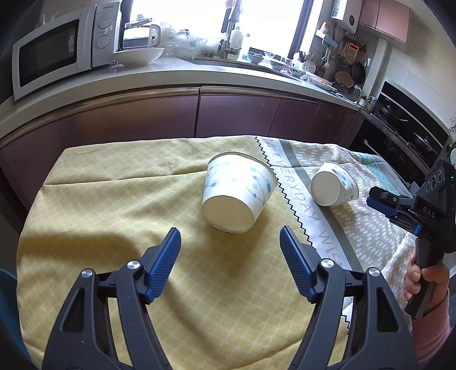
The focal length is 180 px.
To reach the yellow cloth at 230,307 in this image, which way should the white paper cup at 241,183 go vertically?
down
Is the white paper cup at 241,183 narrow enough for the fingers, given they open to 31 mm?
nope
